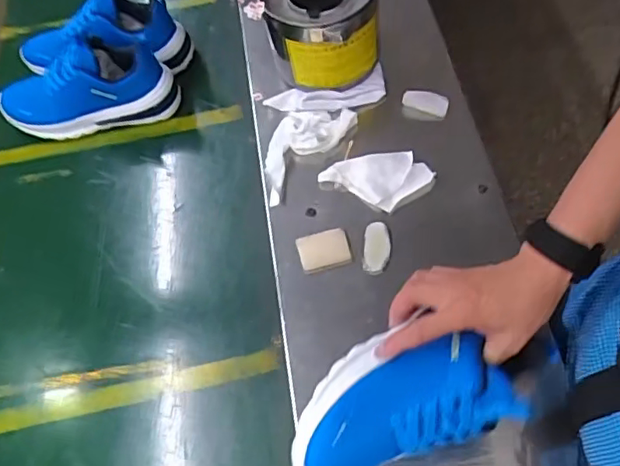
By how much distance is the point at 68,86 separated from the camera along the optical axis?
0.740 metres

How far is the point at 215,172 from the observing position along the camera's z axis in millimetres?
755

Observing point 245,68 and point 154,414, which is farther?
point 245,68

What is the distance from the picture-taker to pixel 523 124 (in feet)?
4.666

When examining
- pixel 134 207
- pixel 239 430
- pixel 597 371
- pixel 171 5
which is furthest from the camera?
pixel 171 5

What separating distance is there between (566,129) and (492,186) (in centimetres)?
105.6

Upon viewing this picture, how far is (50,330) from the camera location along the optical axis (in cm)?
66.4

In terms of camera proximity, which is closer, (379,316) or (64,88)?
(379,316)

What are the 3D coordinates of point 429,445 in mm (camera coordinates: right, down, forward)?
(95, 167, 434)

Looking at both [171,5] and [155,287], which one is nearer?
[155,287]

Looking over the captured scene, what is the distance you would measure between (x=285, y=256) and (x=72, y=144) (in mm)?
352

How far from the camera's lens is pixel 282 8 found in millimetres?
676

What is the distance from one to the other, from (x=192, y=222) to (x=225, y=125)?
0.154m

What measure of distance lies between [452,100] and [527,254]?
34.0cm

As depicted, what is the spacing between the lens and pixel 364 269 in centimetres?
60.9

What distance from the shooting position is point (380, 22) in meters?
0.680

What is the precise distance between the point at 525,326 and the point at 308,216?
11.97 inches

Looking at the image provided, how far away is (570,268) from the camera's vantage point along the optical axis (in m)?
0.402

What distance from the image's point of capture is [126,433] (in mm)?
592

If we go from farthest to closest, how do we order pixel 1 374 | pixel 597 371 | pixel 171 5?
pixel 171 5
pixel 1 374
pixel 597 371

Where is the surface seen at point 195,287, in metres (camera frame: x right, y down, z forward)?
(-0.126, 0.063, 0.663)

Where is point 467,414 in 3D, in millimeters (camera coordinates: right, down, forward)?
(122, 140, 422)

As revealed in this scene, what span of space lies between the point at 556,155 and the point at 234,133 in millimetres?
1032
